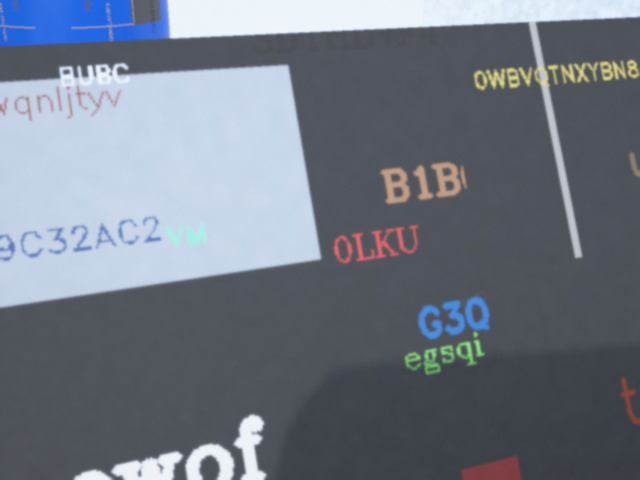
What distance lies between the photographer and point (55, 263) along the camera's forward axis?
86 millimetres

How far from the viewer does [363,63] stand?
0.10 m

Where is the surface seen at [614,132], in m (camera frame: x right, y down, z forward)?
(0.044, -0.016, 0.112)

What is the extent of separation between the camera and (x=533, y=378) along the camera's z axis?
10.3cm

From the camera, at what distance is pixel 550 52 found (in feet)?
0.36

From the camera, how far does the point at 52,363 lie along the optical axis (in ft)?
0.28

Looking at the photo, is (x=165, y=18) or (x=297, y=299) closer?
(x=297, y=299)

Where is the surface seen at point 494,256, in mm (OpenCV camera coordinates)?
(24, 2, 103)

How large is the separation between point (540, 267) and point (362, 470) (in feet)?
0.12

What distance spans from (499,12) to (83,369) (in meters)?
4.78

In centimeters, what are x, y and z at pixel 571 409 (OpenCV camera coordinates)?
(3.5, 2.3, 10.4)

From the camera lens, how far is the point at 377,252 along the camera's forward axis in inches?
3.85

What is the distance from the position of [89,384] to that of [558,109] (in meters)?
0.07

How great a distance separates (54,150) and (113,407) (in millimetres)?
30

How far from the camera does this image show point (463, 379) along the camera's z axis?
0.10 meters

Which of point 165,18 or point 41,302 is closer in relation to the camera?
point 41,302

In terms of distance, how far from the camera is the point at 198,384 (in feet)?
0.29

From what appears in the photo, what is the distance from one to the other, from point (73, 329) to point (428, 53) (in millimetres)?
59

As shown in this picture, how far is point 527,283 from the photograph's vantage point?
10.4cm

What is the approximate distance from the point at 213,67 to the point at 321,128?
0.02 m

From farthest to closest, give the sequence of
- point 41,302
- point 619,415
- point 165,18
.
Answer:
point 165,18 > point 619,415 > point 41,302

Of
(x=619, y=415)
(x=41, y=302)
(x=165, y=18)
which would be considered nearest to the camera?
(x=41, y=302)
